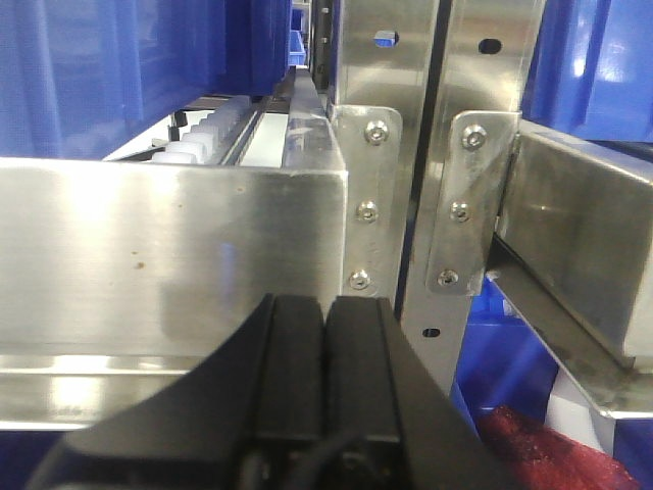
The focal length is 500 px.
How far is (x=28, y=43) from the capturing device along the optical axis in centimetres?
17.5

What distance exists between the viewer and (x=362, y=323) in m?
0.105

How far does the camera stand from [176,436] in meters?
0.062

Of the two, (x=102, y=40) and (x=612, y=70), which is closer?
(x=102, y=40)

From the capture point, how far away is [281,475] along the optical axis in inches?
2.67

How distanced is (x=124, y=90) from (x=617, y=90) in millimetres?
422

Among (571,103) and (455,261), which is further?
(571,103)

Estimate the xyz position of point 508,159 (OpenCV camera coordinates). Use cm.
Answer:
(11.5, -3.7, 30.0)

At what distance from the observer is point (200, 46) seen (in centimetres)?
44.8

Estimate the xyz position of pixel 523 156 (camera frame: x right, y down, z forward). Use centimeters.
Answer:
(11.9, -3.7, 29.0)

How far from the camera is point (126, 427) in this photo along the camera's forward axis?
0.208 feet

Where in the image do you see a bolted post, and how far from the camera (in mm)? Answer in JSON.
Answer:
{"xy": [408, 123], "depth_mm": 280}

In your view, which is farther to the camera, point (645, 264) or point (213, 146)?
point (213, 146)

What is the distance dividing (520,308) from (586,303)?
0.054 metres

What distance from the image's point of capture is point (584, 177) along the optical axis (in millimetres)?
242

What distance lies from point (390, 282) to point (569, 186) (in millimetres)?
122

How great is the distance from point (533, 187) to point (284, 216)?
18.0 cm

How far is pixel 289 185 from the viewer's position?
15.6 centimetres
